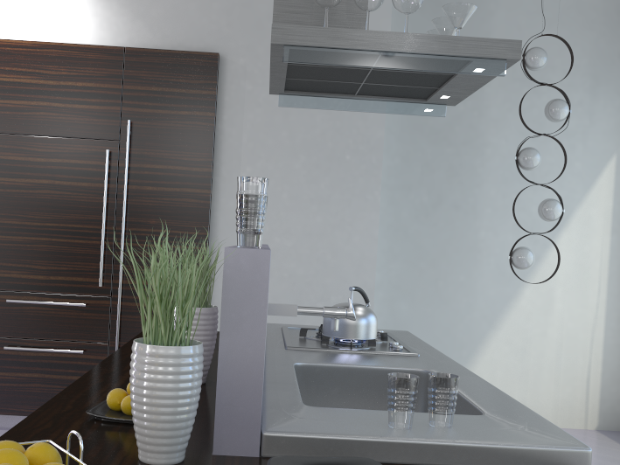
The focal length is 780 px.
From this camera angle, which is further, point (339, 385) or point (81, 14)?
point (81, 14)

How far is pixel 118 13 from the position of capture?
5009 millimetres

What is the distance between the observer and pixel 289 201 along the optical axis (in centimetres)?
506

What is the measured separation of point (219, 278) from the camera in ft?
16.5

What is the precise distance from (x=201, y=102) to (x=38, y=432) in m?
3.49

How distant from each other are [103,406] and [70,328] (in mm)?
3117

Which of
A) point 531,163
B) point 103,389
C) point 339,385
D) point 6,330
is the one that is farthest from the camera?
point 531,163

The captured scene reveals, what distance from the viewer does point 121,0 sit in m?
5.01

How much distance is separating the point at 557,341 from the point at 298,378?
3919mm

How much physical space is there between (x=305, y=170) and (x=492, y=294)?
1925 millimetres

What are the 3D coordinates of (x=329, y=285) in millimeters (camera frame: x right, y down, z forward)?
(125, 347, 5069)

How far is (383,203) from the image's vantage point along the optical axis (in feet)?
19.6

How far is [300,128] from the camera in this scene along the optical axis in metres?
5.07

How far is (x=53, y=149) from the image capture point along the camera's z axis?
4.92 meters

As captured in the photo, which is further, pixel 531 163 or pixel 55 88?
pixel 531 163

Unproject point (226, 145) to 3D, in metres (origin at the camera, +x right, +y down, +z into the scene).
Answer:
(-0.55, -0.56, 5.04)

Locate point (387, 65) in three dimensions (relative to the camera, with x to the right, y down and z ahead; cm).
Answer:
(28, -61, 285)

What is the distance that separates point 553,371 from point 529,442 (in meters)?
4.59

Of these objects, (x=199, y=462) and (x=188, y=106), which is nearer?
(x=199, y=462)

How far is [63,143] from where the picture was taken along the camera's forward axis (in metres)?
4.92

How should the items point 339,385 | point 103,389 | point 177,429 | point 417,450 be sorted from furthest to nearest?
point 339,385 → point 103,389 → point 417,450 → point 177,429

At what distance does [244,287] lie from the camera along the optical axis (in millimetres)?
1651

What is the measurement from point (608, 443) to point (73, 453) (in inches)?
194
